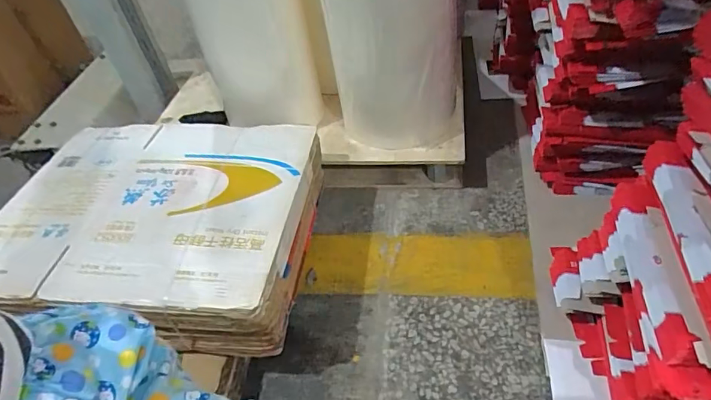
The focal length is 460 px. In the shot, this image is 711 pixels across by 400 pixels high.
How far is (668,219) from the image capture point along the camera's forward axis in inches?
22.16

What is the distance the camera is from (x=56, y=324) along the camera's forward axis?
0.32 metres

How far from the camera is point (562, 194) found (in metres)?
0.99

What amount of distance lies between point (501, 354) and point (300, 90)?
722 millimetres

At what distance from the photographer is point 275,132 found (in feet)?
3.04

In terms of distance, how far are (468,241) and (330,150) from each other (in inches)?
14.50

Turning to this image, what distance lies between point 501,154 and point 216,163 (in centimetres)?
66.8

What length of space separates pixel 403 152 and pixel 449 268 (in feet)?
0.87

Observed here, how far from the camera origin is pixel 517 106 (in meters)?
1.18

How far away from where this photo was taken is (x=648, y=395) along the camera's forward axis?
2.015ft

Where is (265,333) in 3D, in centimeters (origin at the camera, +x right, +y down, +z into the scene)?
(-13.3, 19.9, 71.0)

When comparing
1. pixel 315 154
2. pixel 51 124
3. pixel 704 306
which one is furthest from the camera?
pixel 51 124

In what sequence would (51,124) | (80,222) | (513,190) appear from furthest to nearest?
(51,124)
(513,190)
(80,222)

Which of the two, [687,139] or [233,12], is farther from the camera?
[233,12]

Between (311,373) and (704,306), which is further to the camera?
(311,373)

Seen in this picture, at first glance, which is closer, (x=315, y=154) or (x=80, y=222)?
(x=80, y=222)

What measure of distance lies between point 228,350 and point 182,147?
398 millimetres

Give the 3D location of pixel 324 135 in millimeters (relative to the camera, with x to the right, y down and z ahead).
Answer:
(-70, -149, 1071)

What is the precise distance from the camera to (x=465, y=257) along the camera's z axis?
0.93 m

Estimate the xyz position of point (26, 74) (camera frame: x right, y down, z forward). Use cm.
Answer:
(-86.7, -33.3, 128.4)

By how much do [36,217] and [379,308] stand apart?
0.60 metres

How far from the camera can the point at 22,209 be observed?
0.83 m

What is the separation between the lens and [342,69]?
1060 millimetres
